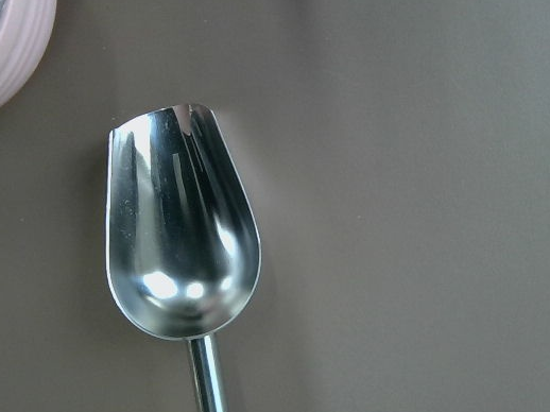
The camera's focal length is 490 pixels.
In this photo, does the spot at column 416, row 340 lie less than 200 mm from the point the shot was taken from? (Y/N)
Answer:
N
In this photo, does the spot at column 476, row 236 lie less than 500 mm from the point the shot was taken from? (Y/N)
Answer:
Y
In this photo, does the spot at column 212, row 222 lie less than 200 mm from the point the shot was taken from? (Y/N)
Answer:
N
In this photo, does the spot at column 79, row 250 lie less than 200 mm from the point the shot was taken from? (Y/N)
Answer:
N
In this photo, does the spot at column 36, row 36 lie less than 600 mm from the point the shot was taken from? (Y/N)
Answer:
Y
